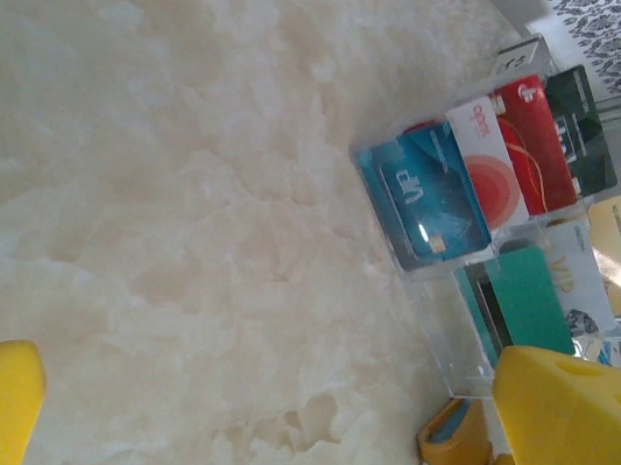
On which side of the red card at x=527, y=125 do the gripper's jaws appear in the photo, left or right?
left
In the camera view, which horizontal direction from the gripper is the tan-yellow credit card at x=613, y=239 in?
right
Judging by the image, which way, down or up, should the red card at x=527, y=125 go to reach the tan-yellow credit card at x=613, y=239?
down
